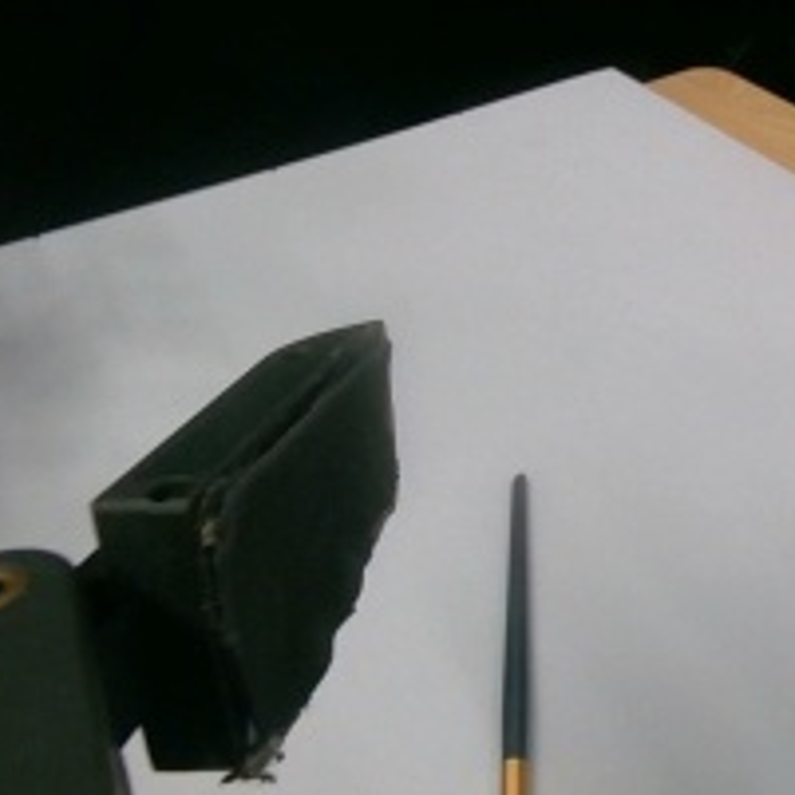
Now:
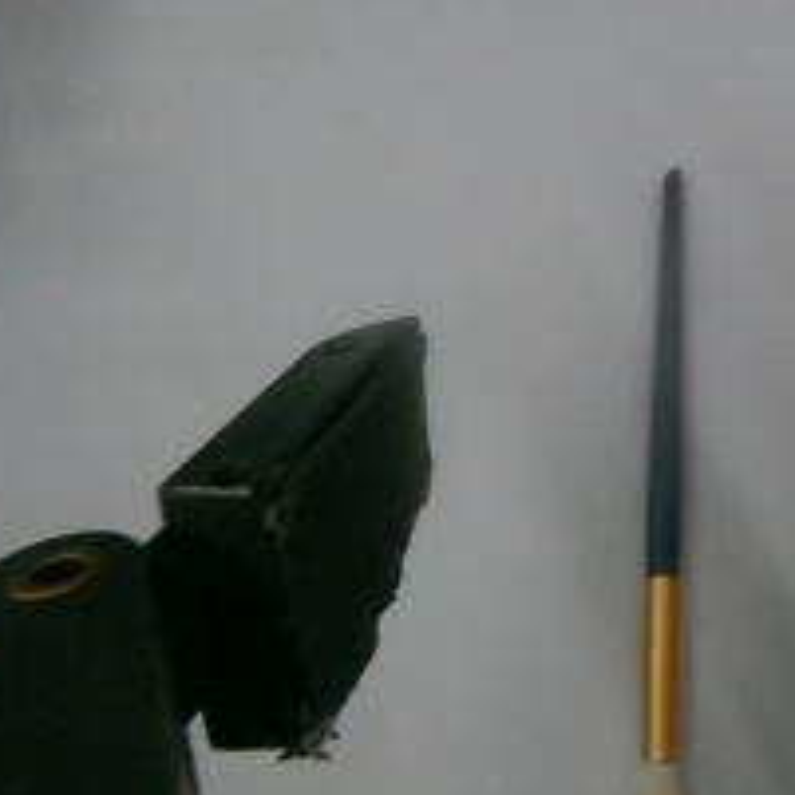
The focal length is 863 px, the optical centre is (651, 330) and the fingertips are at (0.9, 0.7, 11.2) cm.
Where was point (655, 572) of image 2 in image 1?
[509, 756]
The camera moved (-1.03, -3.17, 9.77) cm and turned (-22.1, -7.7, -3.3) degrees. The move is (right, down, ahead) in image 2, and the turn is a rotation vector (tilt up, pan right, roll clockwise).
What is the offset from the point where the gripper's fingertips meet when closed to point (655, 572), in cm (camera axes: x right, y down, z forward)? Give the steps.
In image 1: (509, 756)
Lens distortion: small
Corrected for the turn = (509, 756) rotated by (22.1, 7.7, 3.3) degrees = (623, 385)
Shift in y = 385 − 572 = -187 px
Pixels from centre = 385 − 330 = 55 px
Depth = (focal length × move down − pixels from centre × move ahead) / shift = (863 × (-3.17) − 55 × 9.77) / (-187) = (-2735.71 − 537.35) / (-187) = -3273.06 / (-187) = 17.5 cm
Right of the camera = (x − centre x) × depth / focal length = (655 − 651) × 17.5 / 863 = 0.1 cm
Down from the camera = (y − centre y) × depth / focal length = (572 − 330) × 17.5 / 863 = 4.9 cm
Offset = (right, down, depth) − fingertips = (0.1, 4.9, 17.5) − (0.9, 0.7, 11.2) = (-0.8, 4.2, 6.3) cm
Between the fingers? no
